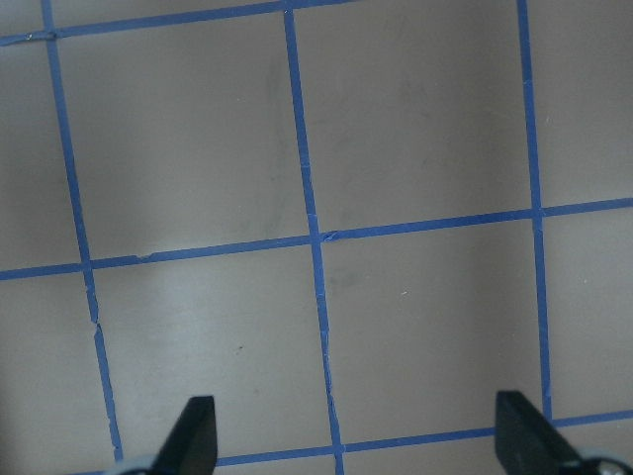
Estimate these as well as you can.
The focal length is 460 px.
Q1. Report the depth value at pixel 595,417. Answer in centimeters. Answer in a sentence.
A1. It's 50.5 cm away.

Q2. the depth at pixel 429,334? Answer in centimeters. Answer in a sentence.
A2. That's 49.5 cm.

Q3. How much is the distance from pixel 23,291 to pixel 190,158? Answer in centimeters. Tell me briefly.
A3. Straight line: 22.9 cm.

